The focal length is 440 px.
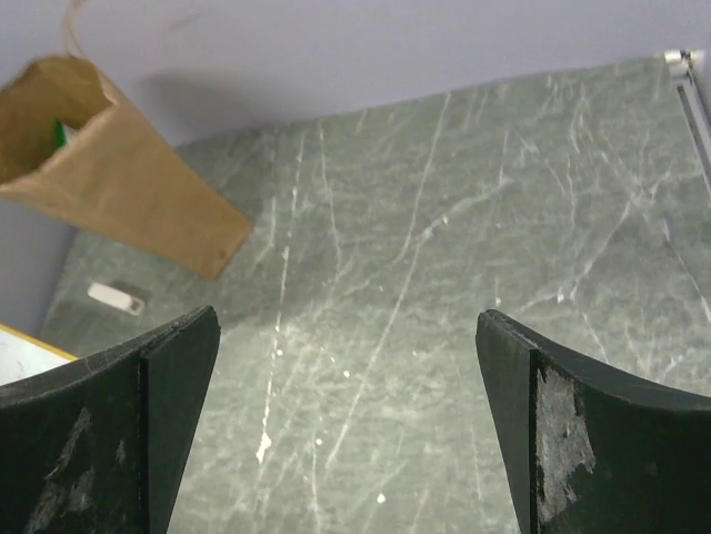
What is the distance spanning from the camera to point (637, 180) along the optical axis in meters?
0.594

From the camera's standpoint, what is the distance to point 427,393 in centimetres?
56.2

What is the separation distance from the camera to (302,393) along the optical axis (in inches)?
24.08

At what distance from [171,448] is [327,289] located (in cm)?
55.6

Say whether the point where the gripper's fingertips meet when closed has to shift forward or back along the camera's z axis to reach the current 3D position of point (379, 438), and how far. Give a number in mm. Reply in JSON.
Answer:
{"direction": "forward", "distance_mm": 407}

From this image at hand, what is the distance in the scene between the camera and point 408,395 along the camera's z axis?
22.35 inches

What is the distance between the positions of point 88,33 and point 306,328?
592mm

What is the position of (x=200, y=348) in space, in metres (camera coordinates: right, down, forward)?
(-0.050, 0.026, 0.132)

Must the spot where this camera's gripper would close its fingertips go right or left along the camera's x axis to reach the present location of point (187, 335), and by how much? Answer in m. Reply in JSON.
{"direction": "left", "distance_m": 0.046}

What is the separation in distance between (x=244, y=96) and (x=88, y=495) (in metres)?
0.821

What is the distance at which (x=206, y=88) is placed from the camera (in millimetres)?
790

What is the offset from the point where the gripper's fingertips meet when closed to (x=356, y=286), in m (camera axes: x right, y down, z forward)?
(-0.009, 0.017, 0.506)

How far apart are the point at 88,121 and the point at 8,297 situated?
14.70 inches

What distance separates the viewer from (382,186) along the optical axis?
716mm

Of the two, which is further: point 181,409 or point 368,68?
point 368,68

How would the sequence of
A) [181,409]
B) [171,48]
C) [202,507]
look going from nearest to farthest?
[181,409], [202,507], [171,48]

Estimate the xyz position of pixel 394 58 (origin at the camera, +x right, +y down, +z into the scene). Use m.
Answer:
(0.051, -0.335, 0.710)

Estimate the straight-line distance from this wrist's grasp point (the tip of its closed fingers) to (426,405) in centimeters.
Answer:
44.6

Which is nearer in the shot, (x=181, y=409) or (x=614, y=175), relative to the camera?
(x=181, y=409)

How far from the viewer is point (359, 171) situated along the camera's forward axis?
2.437 ft

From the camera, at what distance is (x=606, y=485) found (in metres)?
0.070

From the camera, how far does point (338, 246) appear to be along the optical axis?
2.279 ft

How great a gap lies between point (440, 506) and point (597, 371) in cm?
49.4

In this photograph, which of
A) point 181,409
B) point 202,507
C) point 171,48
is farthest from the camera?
point 171,48

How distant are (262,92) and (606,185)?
59.1 centimetres

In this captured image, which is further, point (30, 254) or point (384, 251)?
point (30, 254)

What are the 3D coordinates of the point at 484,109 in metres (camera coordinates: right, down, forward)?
(0.200, -0.254, 0.718)
